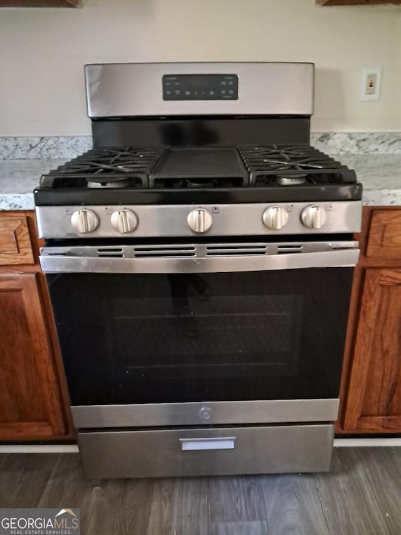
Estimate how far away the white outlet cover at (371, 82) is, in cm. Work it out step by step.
Opposite edges: (371, 68), (370, 101)
Actual span ≈ 11.0 cm
Apparent span = √((371 - 370)² + (101 - 68)²) = 33 px
Focal length ≈ 430 px
Distance = focal length × actual span / apparent span = 430 × 11.0 / 33 = 143.3 cm
